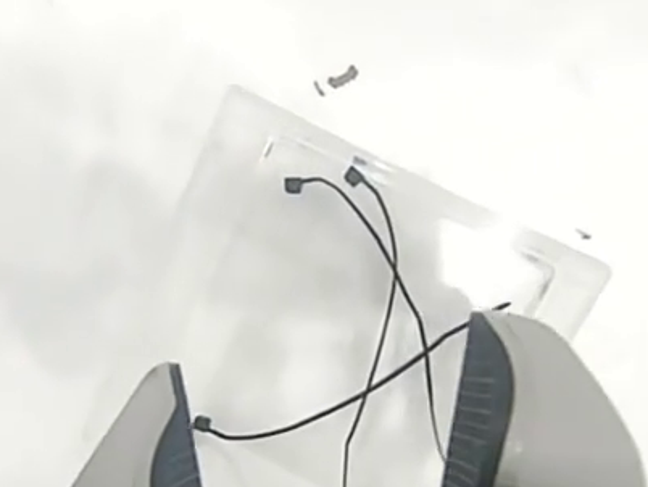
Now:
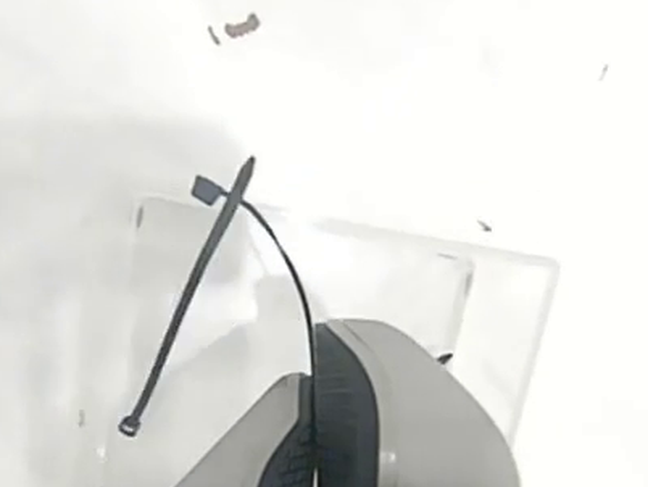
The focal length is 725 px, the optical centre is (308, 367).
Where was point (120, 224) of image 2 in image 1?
[249, 254]
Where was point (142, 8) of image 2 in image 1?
[260, 69]
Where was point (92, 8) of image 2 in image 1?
[220, 75]
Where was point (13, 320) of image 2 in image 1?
[166, 341]
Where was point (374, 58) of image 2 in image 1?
[468, 84]
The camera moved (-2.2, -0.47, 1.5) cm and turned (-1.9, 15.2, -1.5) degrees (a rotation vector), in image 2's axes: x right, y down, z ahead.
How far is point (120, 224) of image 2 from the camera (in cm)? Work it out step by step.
In image 1: (249, 254)
Lens distortion: small
Without the rotation = (249, 254) rotated by (1.9, -15.2, 1.5) degrees = (49, 217)
Shift in x = 49 − 120 = -71 px
Pixels from centre = 49 − 308 = -259 px
Depth = (focal length × move right − pixels from centre × move ahead) / shift = (725 × (-2.2) − (-259) × 1.5) / (-71) = (-1595 − (-388.5)) / (-71) = -1206.5 / (-71) = 17.0 cm
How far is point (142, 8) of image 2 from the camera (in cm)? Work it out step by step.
In image 1: (260, 69)
Lens distortion: small
Without the rotation = (260, 69) rotated by (1.9, -15.2, 1.5) degrees = (65, 19)
Shift in x = 65 − 142 = -77 px
Pixels from centre = 65 − 308 = -243 px
Depth = (focal length × move right − pixels from centre × move ahead) / shift = (725 × (-2.2) − (-243) × 1.5) / (-77) = (-1595 − (-364.5)) / (-77) = -1230.5 / (-77) = 16.0 cm
